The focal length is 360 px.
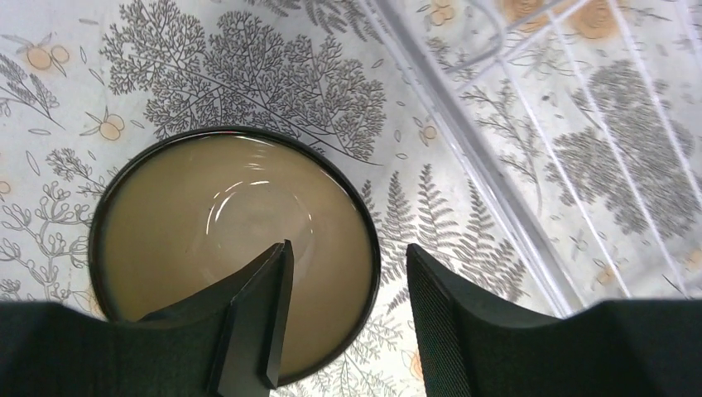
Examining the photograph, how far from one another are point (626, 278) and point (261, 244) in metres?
0.249

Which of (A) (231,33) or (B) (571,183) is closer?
(A) (231,33)

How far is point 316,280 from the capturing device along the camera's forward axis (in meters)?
0.176

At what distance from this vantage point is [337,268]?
17.1cm

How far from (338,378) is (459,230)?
0.436ft

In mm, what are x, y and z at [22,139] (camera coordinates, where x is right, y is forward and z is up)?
(-183, 195, 35)

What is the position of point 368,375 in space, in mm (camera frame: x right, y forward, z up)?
(11, 250, -122)

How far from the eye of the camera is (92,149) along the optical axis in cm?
19.9

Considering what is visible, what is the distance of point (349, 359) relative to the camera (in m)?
0.245

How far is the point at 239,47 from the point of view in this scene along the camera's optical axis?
192 mm

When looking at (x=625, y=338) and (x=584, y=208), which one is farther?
(x=584, y=208)

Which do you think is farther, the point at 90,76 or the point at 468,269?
the point at 468,269

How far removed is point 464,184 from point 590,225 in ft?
0.305

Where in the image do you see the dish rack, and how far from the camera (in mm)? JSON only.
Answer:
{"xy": [484, 165], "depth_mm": 218}

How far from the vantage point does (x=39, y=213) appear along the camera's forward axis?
206 millimetres

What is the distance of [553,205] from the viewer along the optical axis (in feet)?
0.749

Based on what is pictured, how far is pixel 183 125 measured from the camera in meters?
0.200

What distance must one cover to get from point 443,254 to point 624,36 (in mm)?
166
